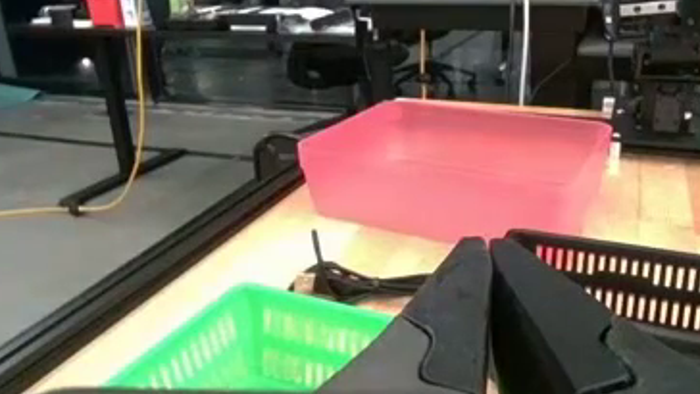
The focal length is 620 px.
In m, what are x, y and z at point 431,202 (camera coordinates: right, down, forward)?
(0.069, 0.004, 0.513)

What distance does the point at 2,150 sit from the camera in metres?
3.696

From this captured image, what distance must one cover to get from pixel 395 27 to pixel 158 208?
6.261ft

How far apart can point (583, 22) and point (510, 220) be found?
66.0 centimetres

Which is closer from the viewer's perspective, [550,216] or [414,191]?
[550,216]

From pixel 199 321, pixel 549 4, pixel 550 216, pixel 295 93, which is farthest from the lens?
pixel 295 93

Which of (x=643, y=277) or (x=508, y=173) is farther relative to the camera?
(x=508, y=173)

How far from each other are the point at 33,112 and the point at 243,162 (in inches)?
79.26

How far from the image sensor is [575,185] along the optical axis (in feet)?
1.521

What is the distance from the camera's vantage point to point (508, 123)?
0.632m

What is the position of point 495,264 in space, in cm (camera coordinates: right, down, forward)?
(2.2, 1.0, 9.3)

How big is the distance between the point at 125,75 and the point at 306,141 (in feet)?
11.279

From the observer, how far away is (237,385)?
1.196 ft

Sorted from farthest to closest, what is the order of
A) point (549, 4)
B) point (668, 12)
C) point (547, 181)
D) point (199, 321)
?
point (549, 4)
point (547, 181)
point (668, 12)
point (199, 321)

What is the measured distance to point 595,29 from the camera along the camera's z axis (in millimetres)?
1005

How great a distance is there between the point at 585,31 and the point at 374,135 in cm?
53.8

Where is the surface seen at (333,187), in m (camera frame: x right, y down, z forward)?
(-0.013, -0.009, 0.564)

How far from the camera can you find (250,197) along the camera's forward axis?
0.606 meters

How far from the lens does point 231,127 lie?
12.749 feet

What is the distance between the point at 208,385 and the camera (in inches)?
13.72

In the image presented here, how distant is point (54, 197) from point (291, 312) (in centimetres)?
292.8

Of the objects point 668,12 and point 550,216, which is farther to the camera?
point 668,12

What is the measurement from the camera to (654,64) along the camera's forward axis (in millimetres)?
650
